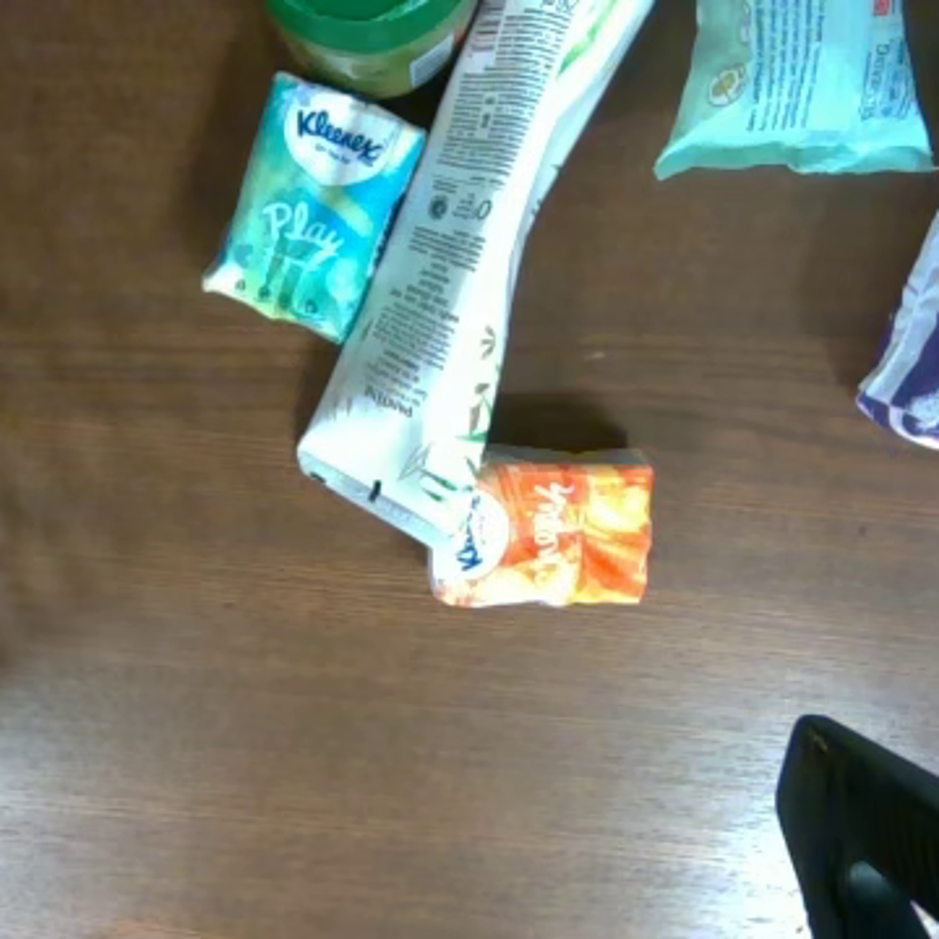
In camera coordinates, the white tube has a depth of two hundred seventy-eight millimetres.
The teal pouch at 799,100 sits two hundred forty-one millimetres from the gripper's fingertips.
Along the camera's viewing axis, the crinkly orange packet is two hundred ninety-four millimetres out.
